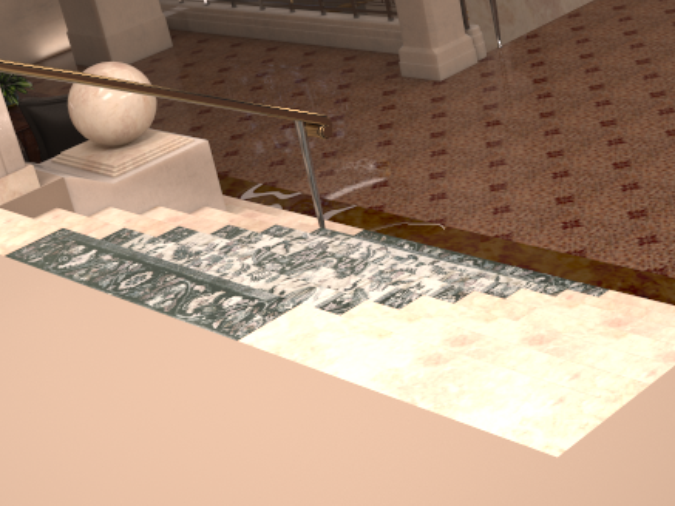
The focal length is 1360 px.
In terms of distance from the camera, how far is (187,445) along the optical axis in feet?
14.9

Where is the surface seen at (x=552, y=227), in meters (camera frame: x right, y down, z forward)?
(1.25, -0.15, 7.85)

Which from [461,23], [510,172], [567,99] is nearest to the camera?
[510,172]

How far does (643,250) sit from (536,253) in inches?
23.5

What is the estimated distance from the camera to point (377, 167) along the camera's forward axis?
367 inches

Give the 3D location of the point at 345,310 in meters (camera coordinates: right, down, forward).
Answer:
(0.03, 0.24, 5.52)

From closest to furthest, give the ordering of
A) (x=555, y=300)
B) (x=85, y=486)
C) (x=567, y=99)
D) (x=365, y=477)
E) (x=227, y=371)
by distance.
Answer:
(x=365, y=477)
(x=85, y=486)
(x=227, y=371)
(x=555, y=300)
(x=567, y=99)

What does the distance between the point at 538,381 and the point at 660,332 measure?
135 cm

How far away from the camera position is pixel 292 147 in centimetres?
1005

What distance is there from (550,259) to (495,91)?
3075 millimetres

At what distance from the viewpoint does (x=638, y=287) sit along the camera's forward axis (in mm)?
6959

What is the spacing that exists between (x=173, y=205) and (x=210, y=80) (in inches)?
174

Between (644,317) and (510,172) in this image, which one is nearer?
(644,317)

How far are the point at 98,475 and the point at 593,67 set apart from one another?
22.3 feet

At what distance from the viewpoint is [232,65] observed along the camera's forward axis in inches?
489

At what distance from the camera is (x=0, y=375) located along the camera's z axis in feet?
17.4

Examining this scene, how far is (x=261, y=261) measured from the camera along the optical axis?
6470mm

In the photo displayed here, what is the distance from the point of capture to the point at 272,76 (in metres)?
11.9

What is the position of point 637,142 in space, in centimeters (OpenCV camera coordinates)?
(194, -71, 877)

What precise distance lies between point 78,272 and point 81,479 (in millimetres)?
1782

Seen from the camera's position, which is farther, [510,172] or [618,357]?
[510,172]

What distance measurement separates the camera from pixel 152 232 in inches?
280
